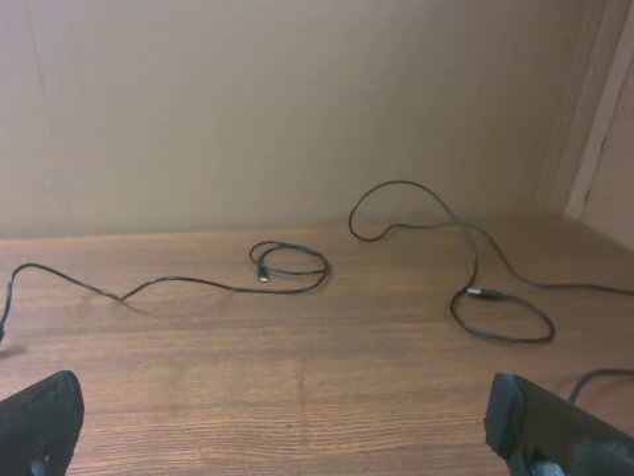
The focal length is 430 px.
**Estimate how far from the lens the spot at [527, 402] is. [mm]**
85 mm

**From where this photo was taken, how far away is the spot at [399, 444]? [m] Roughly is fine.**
0.31 m

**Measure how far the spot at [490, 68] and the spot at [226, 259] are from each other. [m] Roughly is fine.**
0.45 m

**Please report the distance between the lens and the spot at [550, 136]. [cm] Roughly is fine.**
67 cm

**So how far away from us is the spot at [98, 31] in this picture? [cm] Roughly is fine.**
50 cm

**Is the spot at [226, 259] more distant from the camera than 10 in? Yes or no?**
Yes

